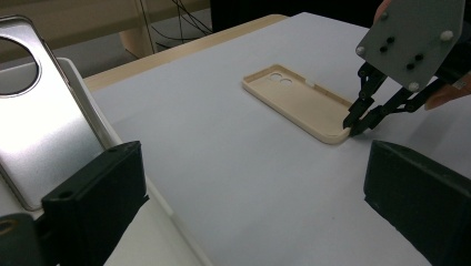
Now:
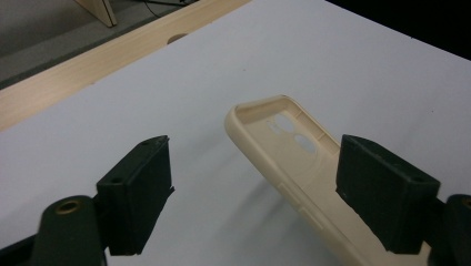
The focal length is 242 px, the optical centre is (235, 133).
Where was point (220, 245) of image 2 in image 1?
[263, 138]
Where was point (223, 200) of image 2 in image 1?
[264, 117]
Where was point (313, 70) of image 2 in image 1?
[328, 56]
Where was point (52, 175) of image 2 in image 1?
[146, 104]
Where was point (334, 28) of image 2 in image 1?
[344, 34]
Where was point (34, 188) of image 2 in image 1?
[136, 109]
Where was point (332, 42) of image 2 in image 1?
[343, 42]
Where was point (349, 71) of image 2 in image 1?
[356, 56]
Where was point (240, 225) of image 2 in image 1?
[277, 129]
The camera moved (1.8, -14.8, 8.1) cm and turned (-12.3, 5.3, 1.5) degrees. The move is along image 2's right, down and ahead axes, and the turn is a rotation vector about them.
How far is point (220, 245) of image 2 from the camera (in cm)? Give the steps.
Same point in image 1: (263, 138)
Lens distortion: small
With the camera's turn undone = (263, 138) rotated by (12.3, -5.3, -1.5) degrees = (240, 85)
Disparity in y = 85 - 245 = -160 px
Pixels from centre = 85 - 133 = -48 px
Depth = (focal length * move down - pixels from centre * move ahead) / disparity = (242 * (-14.8) - (-48) * 8.1) / (-160) = (-3581.6 - (-388.8)) / (-160) = -3192.8 / (-160) = 20.0 cm
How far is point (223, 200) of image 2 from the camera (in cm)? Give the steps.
Same point in image 1: (264, 117)
Lens distortion: small
With the camera's turn undone = (264, 117) rotated by (12.3, -5.3, -1.5) degrees = (241, 63)
Disparity in y = 63 - 200 = -137 px
Pixels from centre = 63 - 133 = -70 px
Depth = (focal length * move down - pixels from centre * move ahead) / disparity = (242 * (-14.8) - (-70) * 8.1) / (-137) = (-3581.6 - (-567)) / (-137) = -3014.6 / (-137) = 22.0 cm
